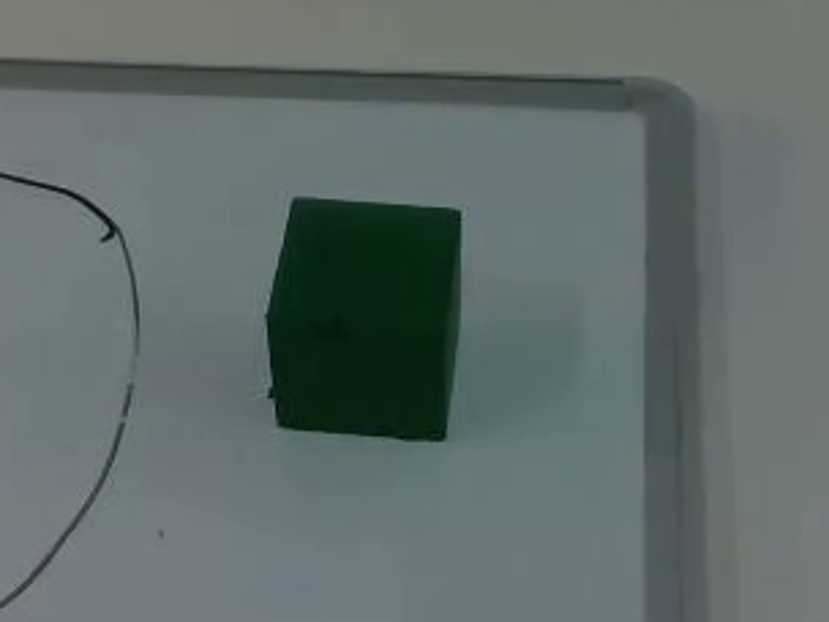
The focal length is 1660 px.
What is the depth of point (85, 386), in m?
0.504
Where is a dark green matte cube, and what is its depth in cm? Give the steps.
Position in the image: (364, 295)
Endpoints: (355, 432), (371, 206)
Apparent size = √((371 - 355)² + (432 - 206)²) = 227 px
Real size ≈ 6.5 cm
Distance = focal length · real size / apparent size = 1660 · 6.5 / 227 = 47.5 cm
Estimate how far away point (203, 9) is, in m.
0.635
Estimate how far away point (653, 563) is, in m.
0.455
